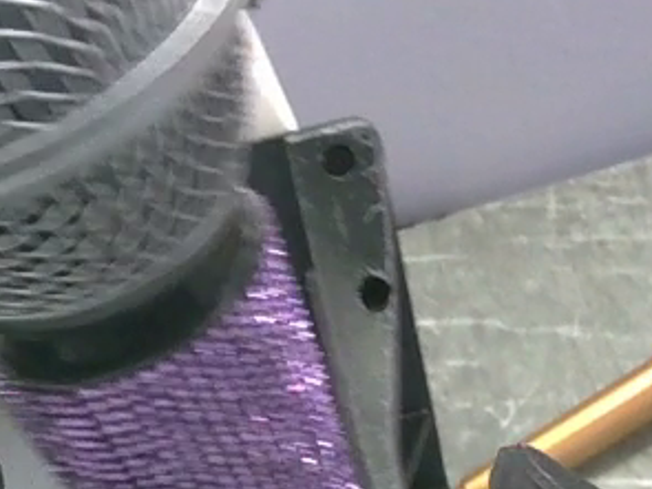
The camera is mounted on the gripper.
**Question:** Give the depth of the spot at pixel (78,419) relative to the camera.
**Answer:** 4.8 in.

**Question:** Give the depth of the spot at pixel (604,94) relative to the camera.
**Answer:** 33.7 in.

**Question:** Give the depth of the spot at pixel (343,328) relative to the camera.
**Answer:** 8.3 in.

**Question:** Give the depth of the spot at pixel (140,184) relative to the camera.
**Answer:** 3.8 in.

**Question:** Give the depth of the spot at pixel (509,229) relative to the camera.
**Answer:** 33.2 in.

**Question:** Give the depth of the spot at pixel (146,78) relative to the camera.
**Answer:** 3.5 in.

